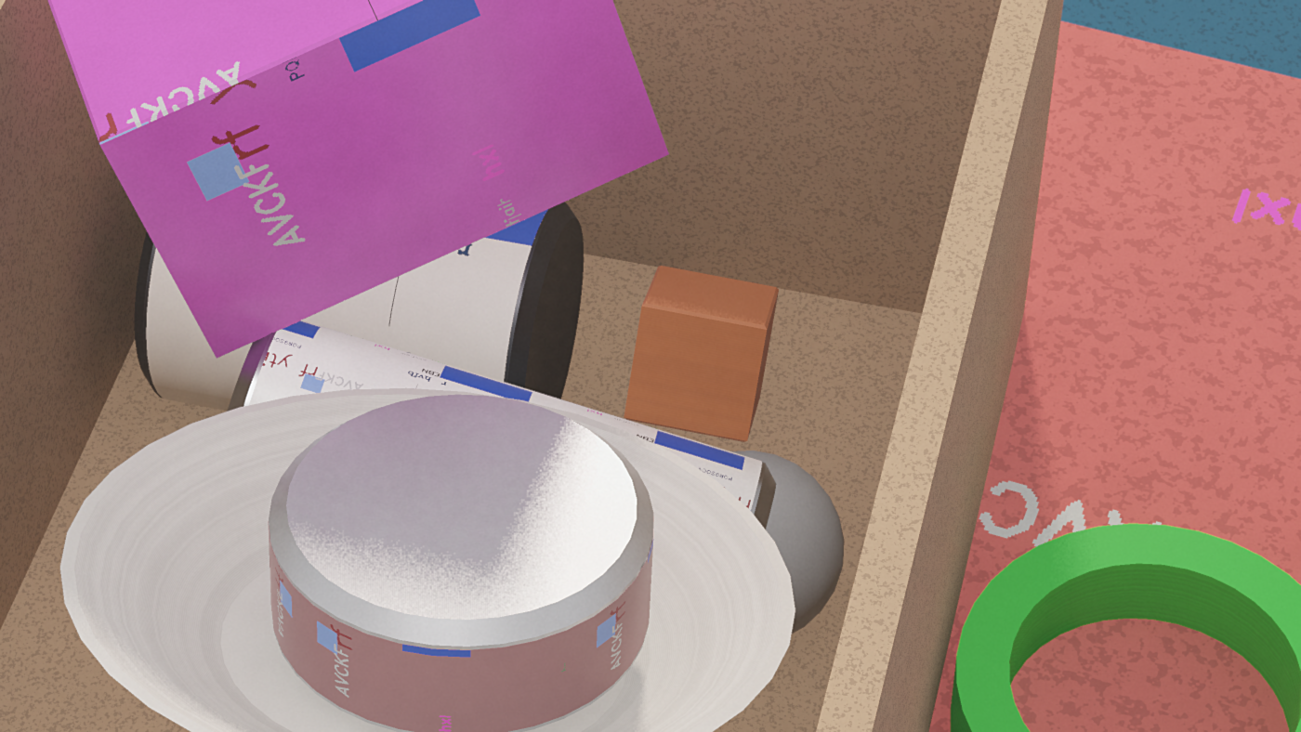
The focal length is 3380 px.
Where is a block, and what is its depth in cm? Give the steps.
Position in the image: (701, 353)
Endpoints: (686, 430), (715, 275)
Span in pixels = sqrt((715 - 686)^2 + (430 - 275)^2) = 158 px
Physical span ≈ 4.2 cm
Depth = focal length * physical span / span in pixels = 3380 * 4.2 / 158 = 89.8 cm
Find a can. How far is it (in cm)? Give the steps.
Position in the image: (460, 566)
Endpoints: (269, 563), (651, 563)
Span in pixels = 651 - 269 = 382 px
Physical span ≈ 8.3 cm
Depth = focal length * physical span / span in pixels = 3380 * 8.3 / 382 = 73.4 cm
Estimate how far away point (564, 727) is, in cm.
74.4
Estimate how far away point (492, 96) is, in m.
0.805
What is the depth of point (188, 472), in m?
0.792
